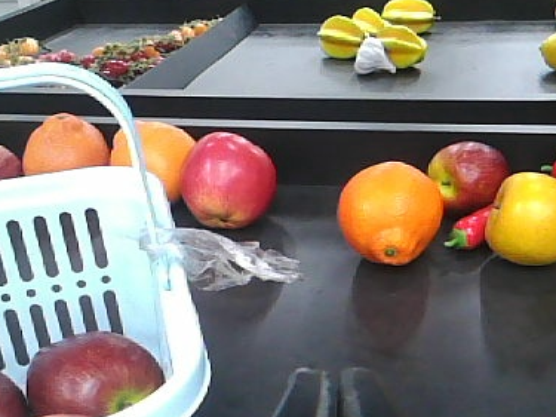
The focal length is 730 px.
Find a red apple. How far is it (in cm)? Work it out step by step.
Pixel: (470, 168)
Edges: (455, 143), (485, 205)
Apparent size = √((485 − 455)² + (205 − 143)²) = 69 px
Physical size ≈ 6.9 cm
Depth = focal length × physical size ÷ apparent size = 730 × 6.9 ÷ 69 = 73.0 cm
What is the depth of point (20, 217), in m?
0.49
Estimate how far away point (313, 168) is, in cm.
84.0
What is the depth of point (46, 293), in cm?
51.3
